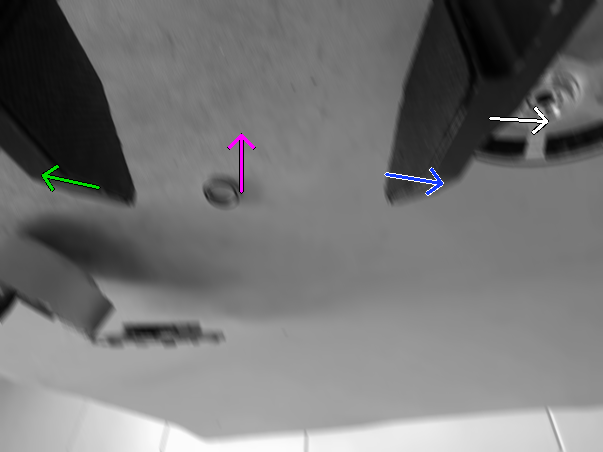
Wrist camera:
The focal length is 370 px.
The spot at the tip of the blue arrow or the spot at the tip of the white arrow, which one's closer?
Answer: Out of the spot at the tip of the white arrow and the spot at the tip of the blue arrow, closest to the camera is the spot at the tip of the blue arrow.
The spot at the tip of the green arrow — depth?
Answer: The photo places the spot at the tip of the green arrow at a depth of 2.9 inches.
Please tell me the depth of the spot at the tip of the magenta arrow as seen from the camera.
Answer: The distance from the camera to the spot at the tip of the magenta arrow is 6.9 inches.
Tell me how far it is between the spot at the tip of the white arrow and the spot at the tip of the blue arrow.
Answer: The segment joining the spot at the tip of the white arrow and the spot at the tip of the blue arrow has a length of 3.6 inches.
